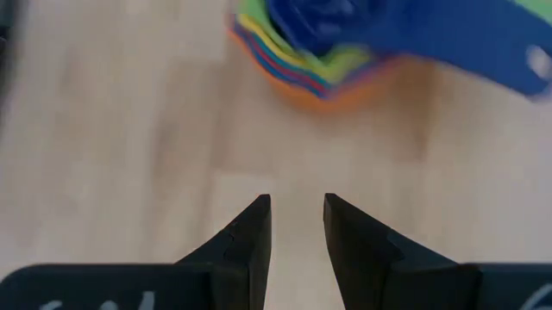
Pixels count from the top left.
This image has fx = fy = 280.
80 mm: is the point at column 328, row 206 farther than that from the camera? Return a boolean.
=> true
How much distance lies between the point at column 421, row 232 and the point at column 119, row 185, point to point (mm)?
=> 211 mm
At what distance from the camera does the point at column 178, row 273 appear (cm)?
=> 3.4 cm
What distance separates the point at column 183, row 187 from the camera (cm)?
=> 19.9 cm
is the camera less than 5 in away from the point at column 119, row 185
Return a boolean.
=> false
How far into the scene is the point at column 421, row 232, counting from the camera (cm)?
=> 17.0 cm
